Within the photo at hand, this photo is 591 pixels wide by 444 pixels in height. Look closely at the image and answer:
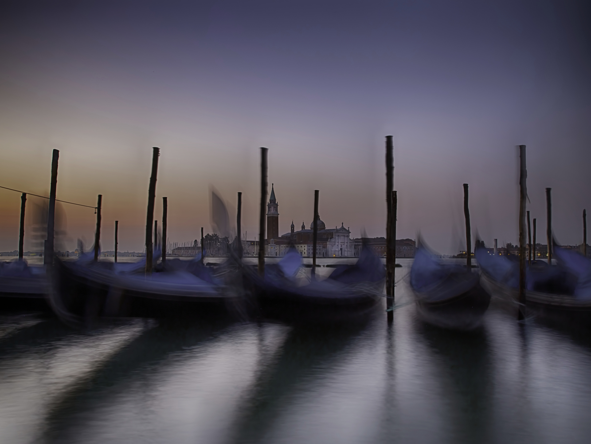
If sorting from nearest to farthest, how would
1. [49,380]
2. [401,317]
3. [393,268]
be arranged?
[49,380]
[393,268]
[401,317]

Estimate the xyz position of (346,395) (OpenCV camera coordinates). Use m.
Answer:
(0.47, 1.62, 4.41)

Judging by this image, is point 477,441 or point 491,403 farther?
point 491,403

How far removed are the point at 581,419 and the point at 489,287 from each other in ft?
25.0

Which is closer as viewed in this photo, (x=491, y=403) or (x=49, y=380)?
(x=491, y=403)

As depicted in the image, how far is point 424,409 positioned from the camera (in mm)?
4047

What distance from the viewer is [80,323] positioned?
800 centimetres

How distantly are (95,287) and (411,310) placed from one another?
7307 millimetres

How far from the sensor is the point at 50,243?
32.9ft

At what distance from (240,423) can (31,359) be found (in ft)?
11.2

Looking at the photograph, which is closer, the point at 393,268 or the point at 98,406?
the point at 98,406

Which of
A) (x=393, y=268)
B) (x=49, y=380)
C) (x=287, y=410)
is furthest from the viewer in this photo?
(x=393, y=268)

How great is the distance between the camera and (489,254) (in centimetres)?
1217

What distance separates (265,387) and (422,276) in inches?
256

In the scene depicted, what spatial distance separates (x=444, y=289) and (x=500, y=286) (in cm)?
285

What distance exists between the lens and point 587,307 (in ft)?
23.7

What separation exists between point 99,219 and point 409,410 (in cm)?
1486

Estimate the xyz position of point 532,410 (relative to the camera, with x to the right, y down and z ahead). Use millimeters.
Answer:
(2006, 1595, 3954)

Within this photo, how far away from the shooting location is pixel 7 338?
6.97 metres

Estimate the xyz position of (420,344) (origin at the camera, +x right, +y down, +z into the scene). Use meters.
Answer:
(1.88, 1.84, 7.06)

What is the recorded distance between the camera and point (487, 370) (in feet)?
17.2

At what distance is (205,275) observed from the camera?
10.4 m

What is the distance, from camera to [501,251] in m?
32.4
